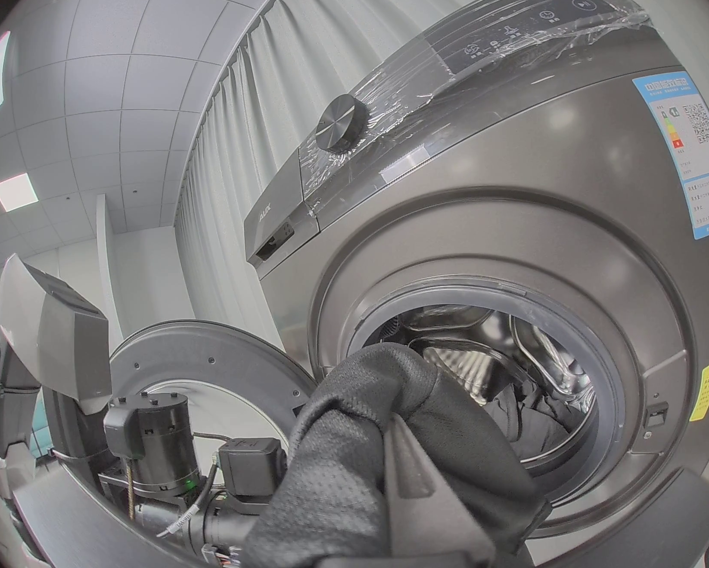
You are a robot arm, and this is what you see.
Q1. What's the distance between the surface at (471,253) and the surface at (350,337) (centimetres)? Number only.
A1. 17.0

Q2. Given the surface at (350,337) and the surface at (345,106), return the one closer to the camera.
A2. surface at (345,106)

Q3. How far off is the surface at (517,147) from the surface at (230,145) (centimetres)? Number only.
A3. 199.1

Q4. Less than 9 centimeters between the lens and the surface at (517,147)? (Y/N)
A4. N

